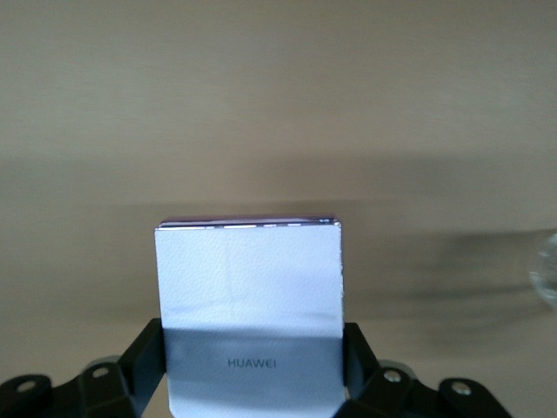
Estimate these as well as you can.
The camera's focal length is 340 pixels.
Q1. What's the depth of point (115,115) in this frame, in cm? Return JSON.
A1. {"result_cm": 22.4}

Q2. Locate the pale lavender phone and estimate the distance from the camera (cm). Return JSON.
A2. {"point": [250, 305], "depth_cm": 13.1}

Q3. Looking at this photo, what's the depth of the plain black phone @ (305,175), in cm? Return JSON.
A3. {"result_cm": null}

